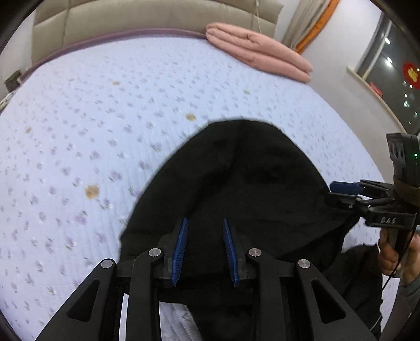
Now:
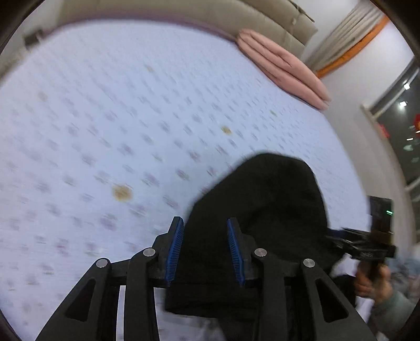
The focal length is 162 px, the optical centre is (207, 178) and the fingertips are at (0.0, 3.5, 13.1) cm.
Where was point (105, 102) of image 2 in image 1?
[77, 122]
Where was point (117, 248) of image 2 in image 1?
[89, 240]
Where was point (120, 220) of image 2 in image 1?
[90, 215]
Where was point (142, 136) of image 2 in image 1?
[109, 141]
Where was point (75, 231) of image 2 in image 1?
[57, 230]
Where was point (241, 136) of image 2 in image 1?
[206, 119]
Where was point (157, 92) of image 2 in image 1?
[122, 101]
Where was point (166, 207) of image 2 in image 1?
[129, 197]
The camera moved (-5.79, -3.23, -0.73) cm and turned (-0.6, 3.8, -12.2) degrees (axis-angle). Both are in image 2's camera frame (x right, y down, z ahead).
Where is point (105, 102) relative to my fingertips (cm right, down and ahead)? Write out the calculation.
Same point in image 1: (77, 122)
Lens distortion: too large to triangulate
Estimated depth ~ 19.9 cm
Right of the camera ~ -16.2 cm
Down from the camera ~ -12.0 cm
From the fingertips = (right, down, depth) - fingertips = (-16.2, -12.0, 19.9) - (0.0, 3.5, 13.1) = (-16.2, -15.5, 6.8) cm
Would closing now pinch that exact spot? no
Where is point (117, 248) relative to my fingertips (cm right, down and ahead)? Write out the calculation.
Same point in image 1: (89, 240)
Lens distortion: too large to triangulate
Estimated depth ~ 13.0 cm
Right of the camera ~ -8.8 cm
Down from the camera ~ 6.8 cm
From the fingertips = (right, down, depth) - fingertips = (-8.8, 6.8, 13.0) - (0.0, 3.5, 13.1) = (-8.8, 3.3, -0.1) cm
Would closing now pinch that exact spot? no
